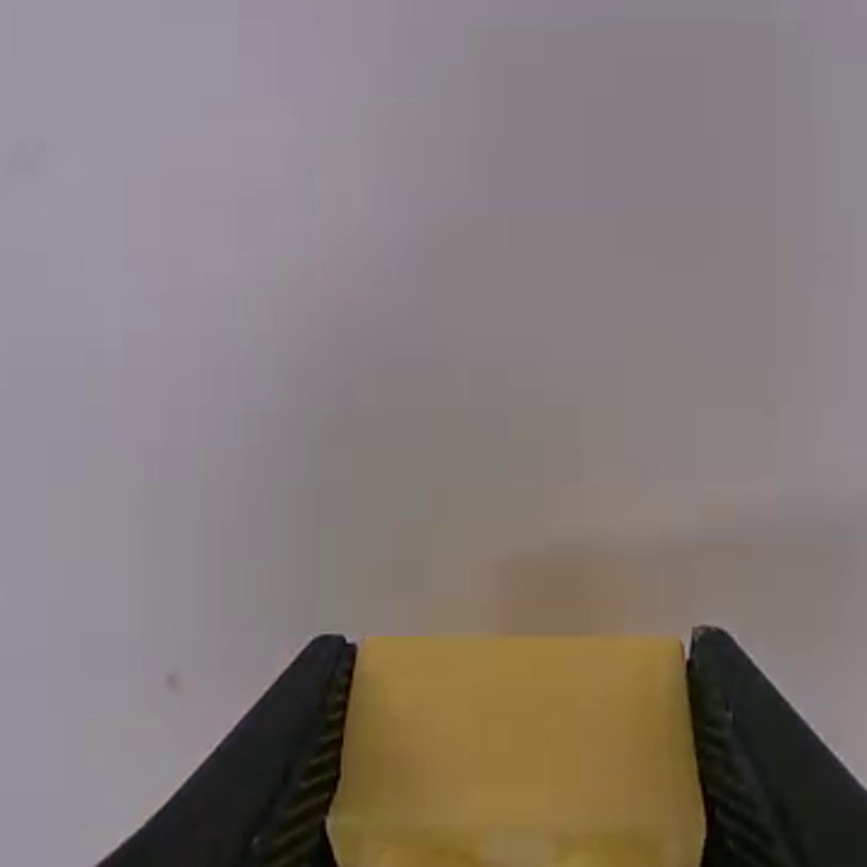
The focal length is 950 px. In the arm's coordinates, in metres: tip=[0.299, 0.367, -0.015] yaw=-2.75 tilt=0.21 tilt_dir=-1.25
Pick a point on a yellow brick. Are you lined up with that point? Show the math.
Yellow brick: pixel (515, 736)
Spot straight below the gripper: (516, 685)
Offset right in the picture ≈ 0.000 m
Offset up in the picture ≈ 0.003 m
Picture right, in the arm's axes = (cos(yaw), sin(yaw)) = (cos(-2.75), sin(-2.75)) = (-0.924, -0.382)
Picture up, in the arm's axes = (-sin(yaw), cos(yaw)) = (0.382, -0.924)
Move = offset right × picture right + offset up × picture up = 0.000 × (-0.924, -0.382) + 0.003 × (0.382, -0.924) = (0.001, -0.003) m
Goal = tip + move = (0.299, 0.367) + (0.001, -0.003) = (0.300, 0.364) m
Distance to move = √(0.001² + (-0.003)²) = 0.003 m
Lined up (within 0.02 m)? 0.003 < 0.02, so yes
